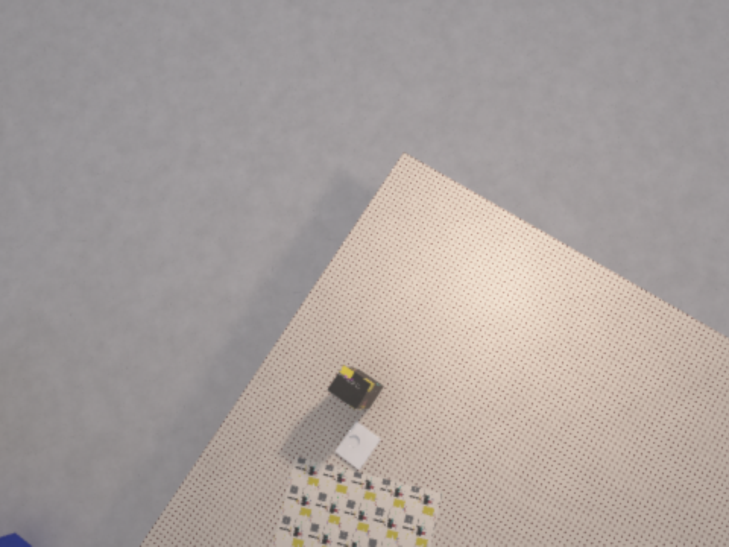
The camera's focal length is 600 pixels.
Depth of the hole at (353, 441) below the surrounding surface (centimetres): 0.7 cm
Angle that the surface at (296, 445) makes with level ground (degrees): 0°
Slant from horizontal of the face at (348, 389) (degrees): 0°
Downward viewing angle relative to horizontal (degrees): 75°
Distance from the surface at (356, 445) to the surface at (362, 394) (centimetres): 19.3 cm
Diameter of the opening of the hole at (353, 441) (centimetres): 2.4 cm
